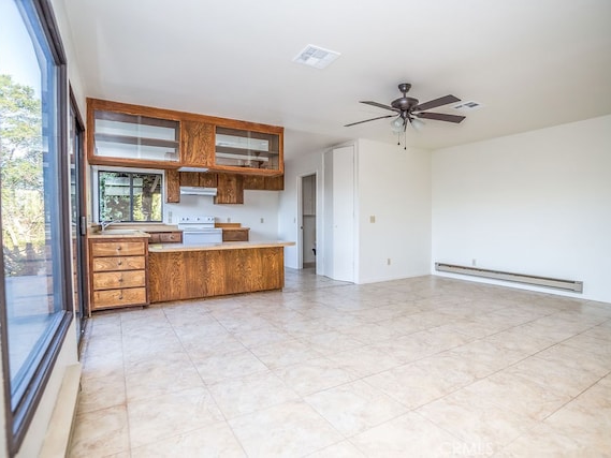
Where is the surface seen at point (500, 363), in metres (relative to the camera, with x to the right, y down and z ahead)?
(1.54, 1.05, 2.54)

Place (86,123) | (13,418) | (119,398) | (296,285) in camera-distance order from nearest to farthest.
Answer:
(13,418), (119,398), (86,123), (296,285)

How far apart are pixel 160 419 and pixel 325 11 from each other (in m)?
2.75

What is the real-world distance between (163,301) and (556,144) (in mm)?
6009

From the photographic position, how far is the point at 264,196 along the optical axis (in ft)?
26.2

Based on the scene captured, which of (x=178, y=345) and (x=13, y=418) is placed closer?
(x=13, y=418)

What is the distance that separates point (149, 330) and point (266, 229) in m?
4.78

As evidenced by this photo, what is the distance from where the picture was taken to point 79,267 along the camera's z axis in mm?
3670

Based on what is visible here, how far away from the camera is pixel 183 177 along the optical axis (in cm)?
665

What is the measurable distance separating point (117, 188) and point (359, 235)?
14.9ft

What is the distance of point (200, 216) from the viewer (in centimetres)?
710

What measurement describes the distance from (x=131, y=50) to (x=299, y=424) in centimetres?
313

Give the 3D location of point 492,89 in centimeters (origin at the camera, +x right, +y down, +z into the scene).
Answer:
(202, -150, 350)

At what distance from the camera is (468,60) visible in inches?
113

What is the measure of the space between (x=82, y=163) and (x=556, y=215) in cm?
630

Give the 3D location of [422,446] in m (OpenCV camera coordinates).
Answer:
(0.58, 1.08, 1.63)

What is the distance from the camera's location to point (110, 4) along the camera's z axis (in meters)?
2.28

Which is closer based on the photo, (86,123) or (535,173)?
(86,123)

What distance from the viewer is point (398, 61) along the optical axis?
292 centimetres

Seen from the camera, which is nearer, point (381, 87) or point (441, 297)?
point (381, 87)

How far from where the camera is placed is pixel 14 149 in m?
1.35

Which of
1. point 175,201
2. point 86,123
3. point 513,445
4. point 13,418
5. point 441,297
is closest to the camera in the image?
point 13,418

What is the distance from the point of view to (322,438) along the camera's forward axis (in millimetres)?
1714
